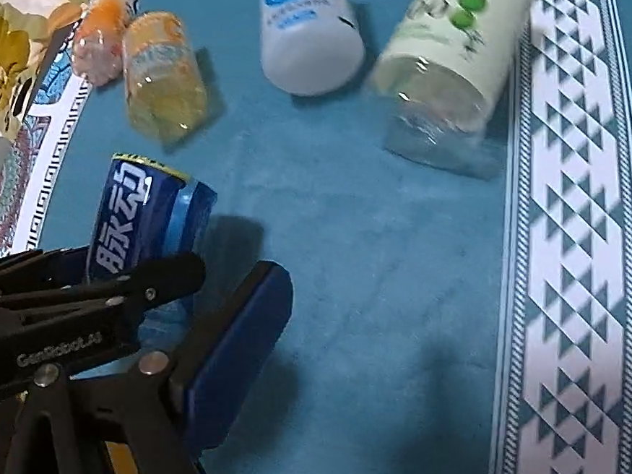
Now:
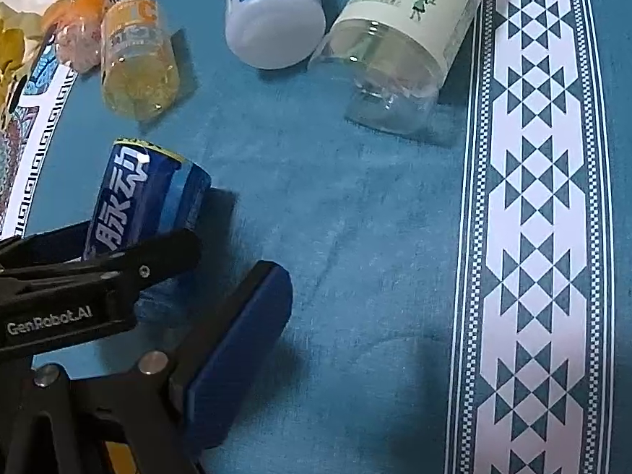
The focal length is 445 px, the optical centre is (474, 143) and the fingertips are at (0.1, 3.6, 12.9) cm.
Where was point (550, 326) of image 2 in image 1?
[589, 352]
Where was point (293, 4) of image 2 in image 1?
[335, 33]
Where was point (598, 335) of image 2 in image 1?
out of view
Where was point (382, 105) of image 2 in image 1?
[427, 139]
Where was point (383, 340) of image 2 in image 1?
[428, 369]
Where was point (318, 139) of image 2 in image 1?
[356, 170]
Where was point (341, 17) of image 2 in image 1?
[387, 52]
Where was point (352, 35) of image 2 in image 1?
[399, 71]
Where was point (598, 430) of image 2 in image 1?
out of view
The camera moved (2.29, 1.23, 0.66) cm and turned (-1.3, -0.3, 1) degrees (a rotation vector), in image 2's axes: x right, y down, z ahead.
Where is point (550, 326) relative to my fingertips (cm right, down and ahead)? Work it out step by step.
Same point in image 1: (589, 352)
Lens distortion: too large to triangulate
Depth by eye ≈ 18.0 cm
Right of the camera ≈ 3.3 cm
Down from the camera ≈ 8.0 cm
From the fingertips = (right, down, depth) − fingertips = (3.3, 8.0, 18.0) − (0.1, 3.6, 12.9) = (3.2, 4.4, 5.1) cm
Is that point where the fingertips would close? no
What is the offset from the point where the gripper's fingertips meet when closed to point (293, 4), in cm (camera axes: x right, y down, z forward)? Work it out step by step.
Same point in image 1: (335, 33)
Lens distortion: too large to triangulate
Depth by eye ≈ 22.1 cm
Right of the camera ≈ -9.9 cm
Down from the camera ≈ -7.6 cm
From the fingertips = (right, down, depth) − fingertips = (-9.9, -7.6, 22.1) − (0.1, 3.6, 12.9) = (-10.0, -11.2, 9.2) cm
Is that point where the fingertips would close? no
